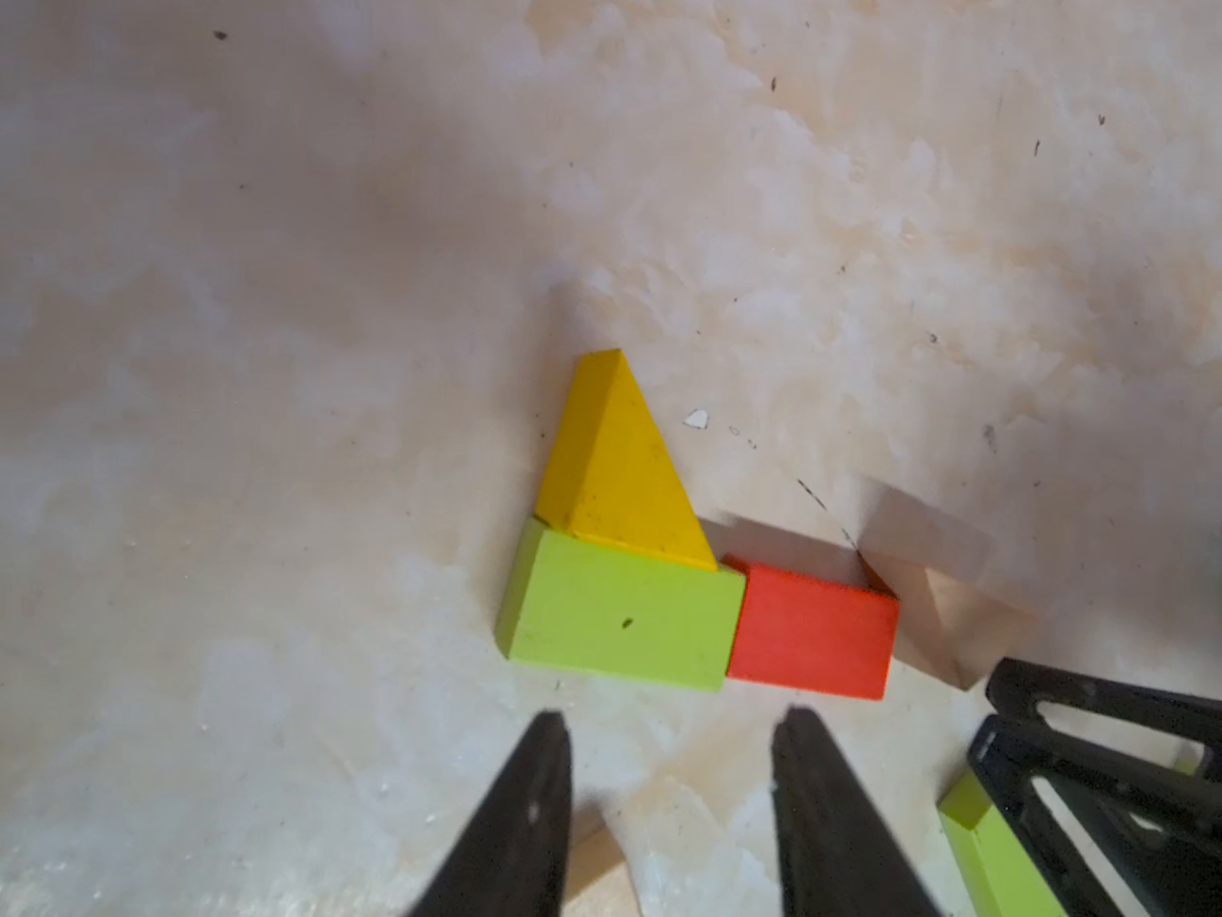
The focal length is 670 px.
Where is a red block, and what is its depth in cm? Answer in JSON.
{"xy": [814, 633], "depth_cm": 19.2}
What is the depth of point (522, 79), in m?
0.173
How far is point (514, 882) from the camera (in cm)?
6.5
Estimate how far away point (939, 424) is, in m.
0.238
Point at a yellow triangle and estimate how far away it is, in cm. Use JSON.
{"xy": [622, 465], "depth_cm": 15.1}
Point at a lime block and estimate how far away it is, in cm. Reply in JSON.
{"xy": [622, 623], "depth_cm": 16.5}
